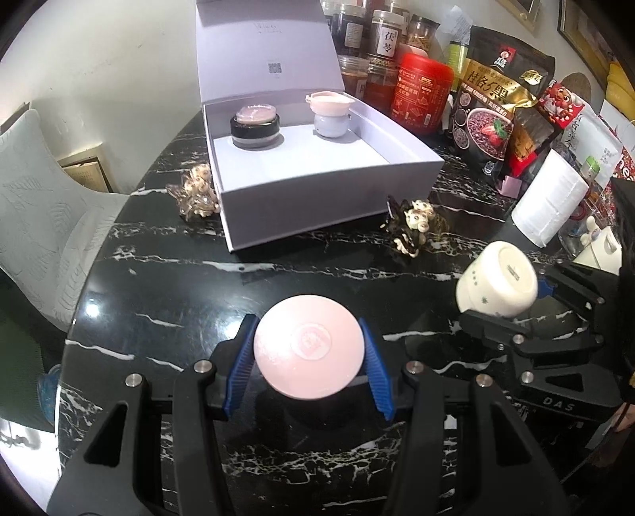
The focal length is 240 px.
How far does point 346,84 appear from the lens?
33.0 centimetres

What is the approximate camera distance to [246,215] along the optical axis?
0.560ft

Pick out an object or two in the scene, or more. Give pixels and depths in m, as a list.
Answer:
- pink-lidded jar [308,353]: 0.095 m

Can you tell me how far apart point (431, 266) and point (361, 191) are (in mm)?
92

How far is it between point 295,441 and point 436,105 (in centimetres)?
48.9

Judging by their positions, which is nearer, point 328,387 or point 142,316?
point 328,387

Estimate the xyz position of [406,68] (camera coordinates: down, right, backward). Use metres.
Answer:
(-0.323, 0.168, -0.306)

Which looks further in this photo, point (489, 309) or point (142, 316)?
point (142, 316)

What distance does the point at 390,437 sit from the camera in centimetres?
11.6

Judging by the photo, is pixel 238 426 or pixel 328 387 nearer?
pixel 328 387

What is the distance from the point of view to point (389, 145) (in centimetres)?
28.2

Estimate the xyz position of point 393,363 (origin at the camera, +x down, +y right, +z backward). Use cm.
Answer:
(4.1, 3.1, -8.1)

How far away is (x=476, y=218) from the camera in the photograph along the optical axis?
0.25m

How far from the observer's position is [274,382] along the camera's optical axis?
8.9 cm

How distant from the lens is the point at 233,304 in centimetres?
16.5

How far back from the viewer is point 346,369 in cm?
9.1

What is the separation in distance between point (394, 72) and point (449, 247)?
350 millimetres

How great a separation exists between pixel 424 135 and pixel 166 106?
629 millimetres
